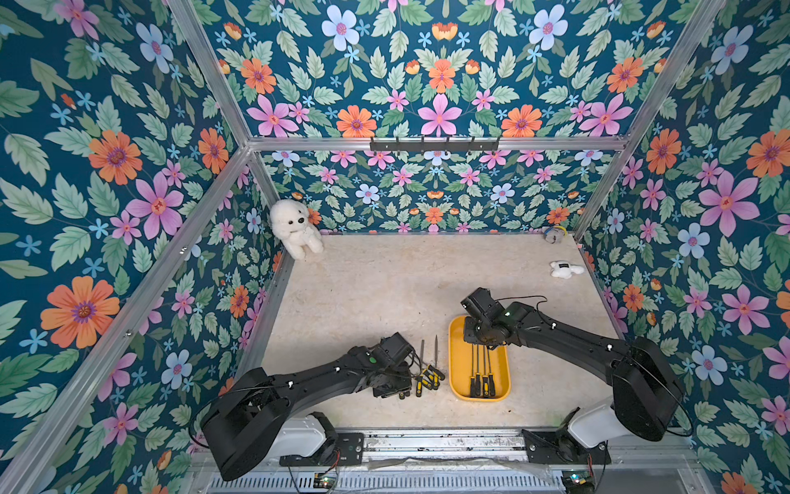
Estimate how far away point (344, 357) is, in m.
0.599
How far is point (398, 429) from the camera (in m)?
0.800
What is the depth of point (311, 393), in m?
0.490
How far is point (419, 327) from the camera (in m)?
0.971
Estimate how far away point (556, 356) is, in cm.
55.3
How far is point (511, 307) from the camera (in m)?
0.642
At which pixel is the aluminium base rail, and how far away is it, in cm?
(502, 462), 73.5 cm
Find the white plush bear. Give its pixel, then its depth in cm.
(297, 235), 108.8 cm
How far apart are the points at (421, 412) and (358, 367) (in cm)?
32.3
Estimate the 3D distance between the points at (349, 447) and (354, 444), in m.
0.015
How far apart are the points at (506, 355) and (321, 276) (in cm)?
68.7
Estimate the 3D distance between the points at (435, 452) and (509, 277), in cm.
61.8
